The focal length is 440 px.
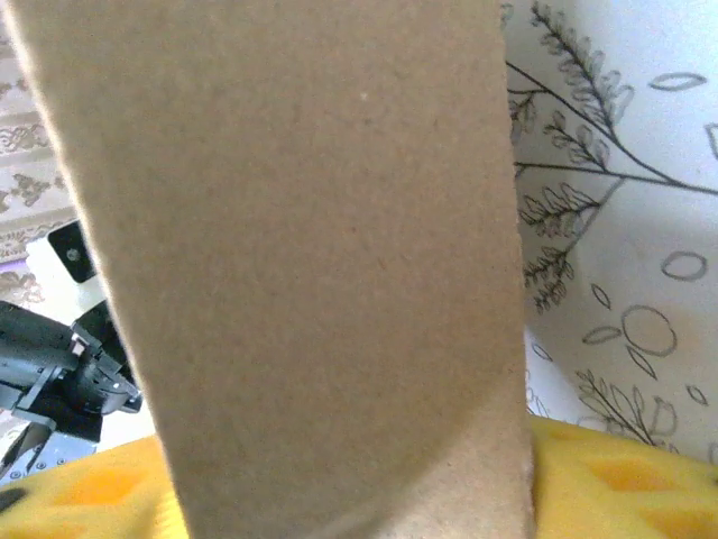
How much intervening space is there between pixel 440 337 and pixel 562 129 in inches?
1.74

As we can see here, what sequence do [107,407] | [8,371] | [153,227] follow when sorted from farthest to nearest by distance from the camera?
[107,407], [8,371], [153,227]

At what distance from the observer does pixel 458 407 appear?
0.065 meters

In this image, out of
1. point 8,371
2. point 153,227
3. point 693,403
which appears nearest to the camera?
point 153,227

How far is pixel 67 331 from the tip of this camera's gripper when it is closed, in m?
0.382

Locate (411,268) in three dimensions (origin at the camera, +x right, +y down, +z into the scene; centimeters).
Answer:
(0.6, 0.0, 5.8)

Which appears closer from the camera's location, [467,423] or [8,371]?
[467,423]

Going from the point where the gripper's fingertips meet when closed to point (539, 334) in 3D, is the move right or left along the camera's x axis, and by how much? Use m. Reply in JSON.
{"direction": "right", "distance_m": 0.038}

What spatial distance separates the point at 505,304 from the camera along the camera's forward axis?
2.51 inches

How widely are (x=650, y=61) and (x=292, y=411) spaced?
6.8 cm

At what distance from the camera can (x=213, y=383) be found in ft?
0.172

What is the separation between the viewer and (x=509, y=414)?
0.069m

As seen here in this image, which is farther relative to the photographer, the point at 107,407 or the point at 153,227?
the point at 107,407

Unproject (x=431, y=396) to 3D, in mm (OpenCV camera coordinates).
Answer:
(10, 18, 63)

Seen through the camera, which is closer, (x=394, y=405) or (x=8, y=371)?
(x=394, y=405)

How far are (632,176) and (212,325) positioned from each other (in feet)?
0.215

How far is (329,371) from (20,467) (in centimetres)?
41.9

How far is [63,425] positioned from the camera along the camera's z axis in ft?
1.188

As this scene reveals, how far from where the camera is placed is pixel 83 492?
0.216 ft

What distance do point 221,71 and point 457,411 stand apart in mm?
54

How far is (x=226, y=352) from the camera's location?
52mm

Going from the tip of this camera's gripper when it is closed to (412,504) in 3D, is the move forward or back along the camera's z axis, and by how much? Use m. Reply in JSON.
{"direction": "back", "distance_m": 0.027}

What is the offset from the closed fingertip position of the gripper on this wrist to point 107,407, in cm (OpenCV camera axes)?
(-22.5, 8.5, 28.7)

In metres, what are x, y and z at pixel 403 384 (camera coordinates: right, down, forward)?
(0.006, 0.016, 0.061)

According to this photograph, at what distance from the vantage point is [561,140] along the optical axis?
0.077 metres

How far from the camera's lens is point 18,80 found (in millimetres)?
620

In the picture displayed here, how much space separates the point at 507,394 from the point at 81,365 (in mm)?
400
